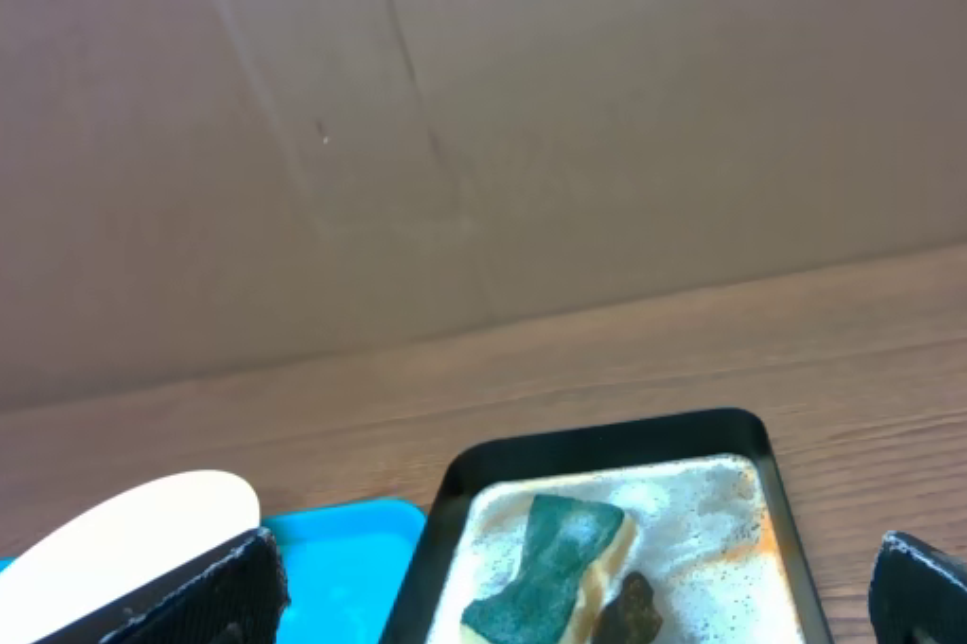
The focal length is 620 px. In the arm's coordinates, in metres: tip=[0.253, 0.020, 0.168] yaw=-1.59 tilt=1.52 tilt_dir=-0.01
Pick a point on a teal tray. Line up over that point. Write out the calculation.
Teal tray: at (345, 542)
Spot straight below the gripper: below the picture
Error right in the picture ≈ -0.191 m
Error up in the picture ≈ 0.216 m
Picture right, in the arm's axes = (cos(yaw), sin(yaw)) = (cos(-1.59), sin(-1.59)) = (-0.019, -1.000)
Picture up, in the arm's axes = (-sin(yaw), cos(yaw)) = (1.000, -0.019)
Move = error right × picture right + error up × picture up = -0.191 × (-0.019, -1.000) + 0.216 × (1.000, -0.019) = (0.220, 0.187) m
Target = tip + move = (0.253, 0.020) + (0.220, 0.187) = (0.473, 0.207) m
Length of the move = √(0.220² + 0.187²) = 0.289 m
Lined up already (within 0.02 m)? 0.289 ≥ 0.02, so no
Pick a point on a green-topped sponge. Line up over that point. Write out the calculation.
Green-topped sponge: at (527, 626)
Spot straight below the gripper: below the picture
Error right in the picture ≈ -0.056 m
Error up in the picture ≈ 0.111 m
Picture right, in the arm's axes = (cos(yaw), sin(yaw)) = (cos(-1.59), sin(-1.59)) = (-0.019, -1.000)
Picture up, in the arm's axes = (-sin(yaw), cos(yaw)) = (1.000, -0.019)
Move = error right × picture right + error up × picture up = -0.056 × (-0.019, -1.000) + 0.111 × (1.000, -0.019) = (0.112, 0.054) m
Target = tip + move = (0.253, 0.020) + (0.112, 0.054) = (0.365, 0.074) m
Length of the move = √(0.112² + 0.054²) = 0.124 m
Lined up already (within 0.02 m)? 0.124 ≥ 0.02, so no
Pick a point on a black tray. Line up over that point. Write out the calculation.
Black tray: at (712, 432)
Spot straight below the gripper: below the picture
Error right in the picture ≈ 0.048 m
Error up in the picture ≈ 0.229 m
Picture right, in the arm's axes = (cos(yaw), sin(yaw)) = (cos(-1.59), sin(-1.59)) = (-0.019, -1.000)
Picture up, in the arm's axes = (-sin(yaw), cos(yaw)) = (1.000, -0.019)
Move = error right × picture right + error up × picture up = 0.048 × (-0.019, -1.000) + 0.229 × (1.000, -0.019) = (0.228, -0.052) m
Target = tip + move = (0.253, 0.020) + (0.228, -0.052) = (0.481, -0.032) m
Length of the move = √(0.228² + (-0.052)²) = 0.234 m
Lined up already (within 0.02 m)? 0.234 ≥ 0.02, so no
